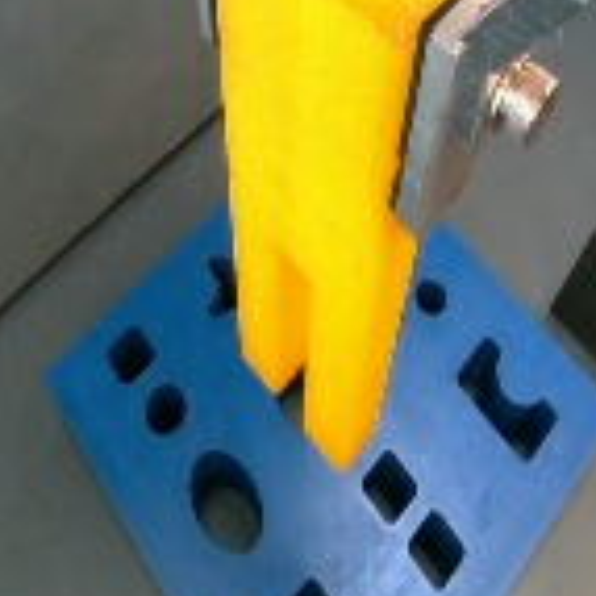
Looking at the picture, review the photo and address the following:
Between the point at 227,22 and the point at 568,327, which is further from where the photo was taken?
the point at 568,327

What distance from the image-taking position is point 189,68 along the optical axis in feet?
1.526

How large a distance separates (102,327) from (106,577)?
10.4 centimetres

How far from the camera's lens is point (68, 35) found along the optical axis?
1.363 ft

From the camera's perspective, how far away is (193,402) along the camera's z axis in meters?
0.358

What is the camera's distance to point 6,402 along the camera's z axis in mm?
405

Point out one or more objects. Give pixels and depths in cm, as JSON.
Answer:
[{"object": "blue board", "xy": [389, 543], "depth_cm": 33.5}]

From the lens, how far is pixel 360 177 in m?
0.138

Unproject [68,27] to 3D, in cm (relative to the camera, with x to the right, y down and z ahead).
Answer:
(-15.1, -13.3, 41.5)

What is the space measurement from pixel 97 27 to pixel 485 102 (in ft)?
1.215

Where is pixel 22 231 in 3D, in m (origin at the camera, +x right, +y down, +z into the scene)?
(-0.180, -0.033, 0.420)

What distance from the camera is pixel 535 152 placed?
0.487 metres

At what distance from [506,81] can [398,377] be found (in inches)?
10.32

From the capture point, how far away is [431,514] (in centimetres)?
34.5

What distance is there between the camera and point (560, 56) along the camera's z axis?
52.4 centimetres

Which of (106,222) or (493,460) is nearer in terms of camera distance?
(493,460)

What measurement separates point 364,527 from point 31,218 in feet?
0.844

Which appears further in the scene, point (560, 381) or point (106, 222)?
point (106, 222)
